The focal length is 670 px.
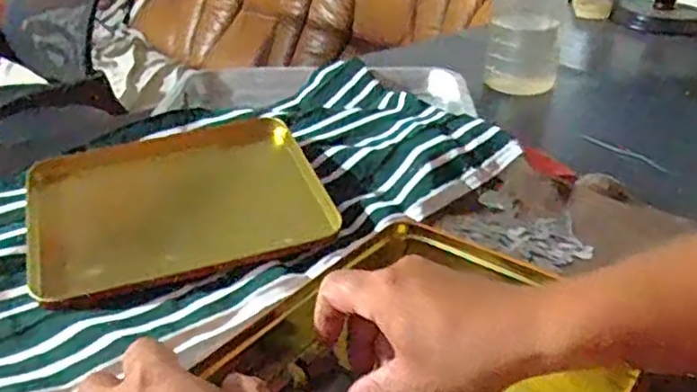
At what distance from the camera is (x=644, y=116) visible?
2.991ft

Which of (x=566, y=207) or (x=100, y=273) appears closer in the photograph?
(x=100, y=273)

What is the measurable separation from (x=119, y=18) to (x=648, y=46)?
1927 mm

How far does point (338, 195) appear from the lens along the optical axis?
2.050ft

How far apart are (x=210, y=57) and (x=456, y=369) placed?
6.834 ft

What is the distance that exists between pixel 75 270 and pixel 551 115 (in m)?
0.655

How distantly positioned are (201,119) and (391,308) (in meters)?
0.420

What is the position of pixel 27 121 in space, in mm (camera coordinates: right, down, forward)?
(-657, -152, 1368)

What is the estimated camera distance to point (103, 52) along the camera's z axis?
224.2 cm

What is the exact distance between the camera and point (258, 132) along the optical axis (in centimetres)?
69.1

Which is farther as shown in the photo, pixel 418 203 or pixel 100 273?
pixel 418 203

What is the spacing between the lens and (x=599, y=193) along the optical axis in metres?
0.633

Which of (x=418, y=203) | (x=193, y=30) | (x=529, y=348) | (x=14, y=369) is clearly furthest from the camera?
(x=193, y=30)

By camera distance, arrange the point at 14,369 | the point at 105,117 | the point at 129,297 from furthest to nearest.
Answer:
the point at 105,117 → the point at 129,297 → the point at 14,369

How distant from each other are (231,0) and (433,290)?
196.6 cm

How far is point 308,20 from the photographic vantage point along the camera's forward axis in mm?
1870

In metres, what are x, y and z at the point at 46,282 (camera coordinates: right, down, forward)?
(-0.228, 0.065, 0.505)

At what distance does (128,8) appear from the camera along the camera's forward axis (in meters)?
2.502

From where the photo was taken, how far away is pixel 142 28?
246.0 centimetres

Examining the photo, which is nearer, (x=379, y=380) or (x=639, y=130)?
(x=379, y=380)

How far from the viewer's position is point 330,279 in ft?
1.287

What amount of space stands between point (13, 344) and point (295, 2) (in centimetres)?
157.3

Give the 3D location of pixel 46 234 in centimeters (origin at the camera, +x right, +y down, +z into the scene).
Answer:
(-24.6, 3.1, 54.4)
